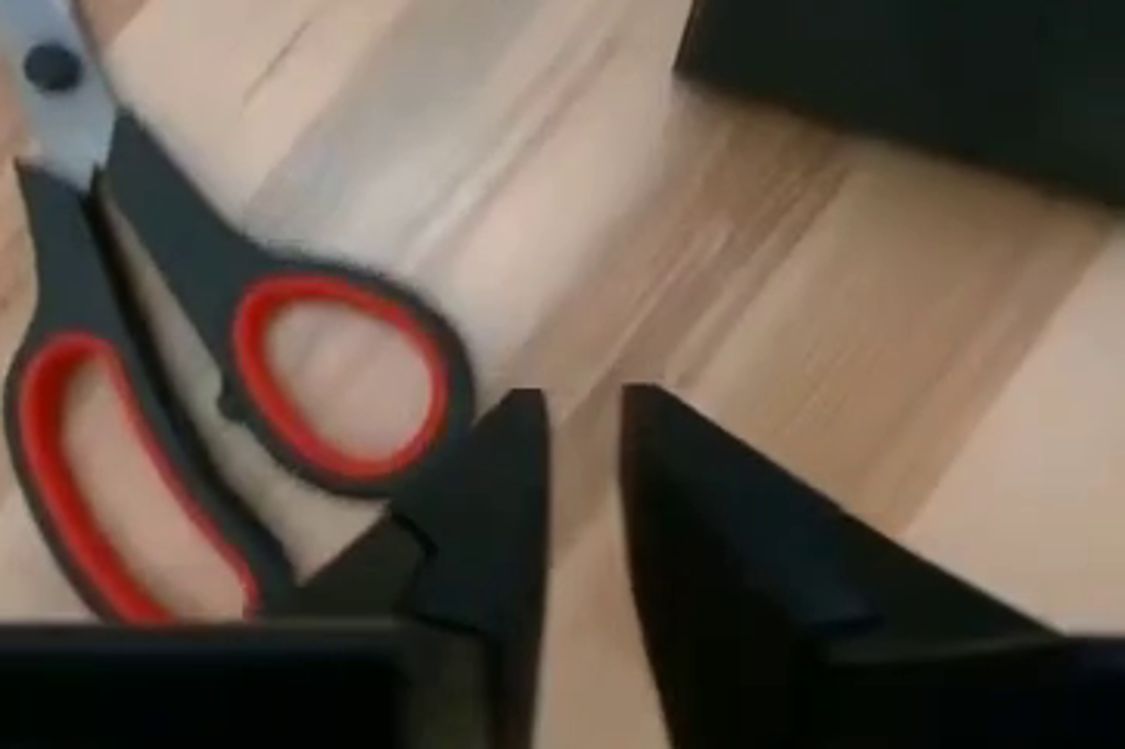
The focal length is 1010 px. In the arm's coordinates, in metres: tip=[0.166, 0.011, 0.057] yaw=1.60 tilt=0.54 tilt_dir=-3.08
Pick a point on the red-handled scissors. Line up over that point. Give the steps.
Red-handled scissors: at (69, 265)
Spot straight below the gripper: (564, 446)
Gap right in the image ≈ -0.089 m
Gap up in the image ≈ 0.033 m
Image right, in the arm's axes = (cos(yaw), sin(yaw)) = (cos(1.60), sin(1.60)) = (-0.029, 1.000)
Image up, in the arm's axes = (-sin(yaw), cos(yaw)) = (-1.000, -0.029)
Move = gap right × image right + gap up × image up = -0.089 × (-0.029, 1.000) + 0.033 × (-1.000, -0.029) = (-0.030, -0.090) m
Target = tip + move = (0.166, 0.011) + (-0.030, -0.090) = (0.136, -0.079) m
Length of the move = √((-0.030)² + (-0.090)²) = 0.095 m
Lined up to begin with (within 0.02 m)? 0.095 ≥ 0.02, so no
